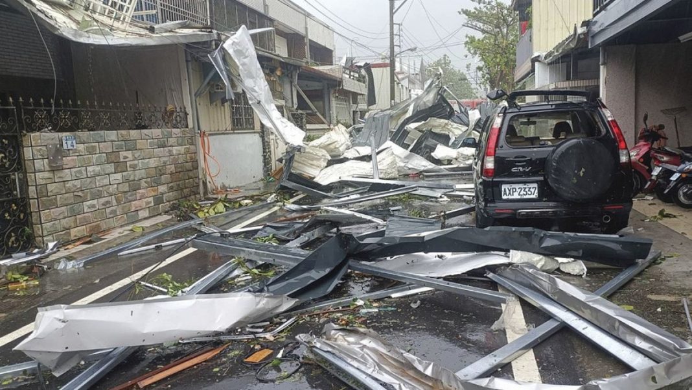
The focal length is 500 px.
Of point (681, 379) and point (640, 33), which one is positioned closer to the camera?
point (681, 379)

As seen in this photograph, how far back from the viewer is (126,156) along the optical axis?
927cm

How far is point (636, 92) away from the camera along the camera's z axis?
11.3 m

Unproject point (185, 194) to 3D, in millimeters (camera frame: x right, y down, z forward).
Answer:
(-3637, -15, 11250)

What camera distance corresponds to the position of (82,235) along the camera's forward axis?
818 cm

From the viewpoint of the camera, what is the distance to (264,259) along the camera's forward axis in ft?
18.5

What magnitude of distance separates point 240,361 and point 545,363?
2.14 meters

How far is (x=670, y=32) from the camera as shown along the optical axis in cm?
1059

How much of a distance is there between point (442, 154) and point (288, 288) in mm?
12680

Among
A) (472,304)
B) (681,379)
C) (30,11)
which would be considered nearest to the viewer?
(681,379)

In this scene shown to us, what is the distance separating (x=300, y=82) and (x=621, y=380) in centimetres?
2172

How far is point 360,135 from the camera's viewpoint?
19234mm

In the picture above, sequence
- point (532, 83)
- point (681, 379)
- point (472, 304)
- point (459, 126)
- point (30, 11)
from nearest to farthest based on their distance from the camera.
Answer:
1. point (681, 379)
2. point (472, 304)
3. point (30, 11)
4. point (459, 126)
5. point (532, 83)

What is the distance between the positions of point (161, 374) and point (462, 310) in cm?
252

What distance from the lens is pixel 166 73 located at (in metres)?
11.9

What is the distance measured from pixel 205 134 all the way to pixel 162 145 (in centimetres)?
179

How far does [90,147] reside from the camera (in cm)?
836

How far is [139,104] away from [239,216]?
4.76 meters

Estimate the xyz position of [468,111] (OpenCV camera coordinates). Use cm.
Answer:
(505, -341, 2042)

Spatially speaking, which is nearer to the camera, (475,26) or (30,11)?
(30,11)

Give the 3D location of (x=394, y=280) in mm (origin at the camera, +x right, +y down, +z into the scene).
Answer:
(495, 876, 5082)

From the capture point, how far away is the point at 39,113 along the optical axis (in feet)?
24.8

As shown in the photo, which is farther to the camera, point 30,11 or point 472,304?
point 30,11
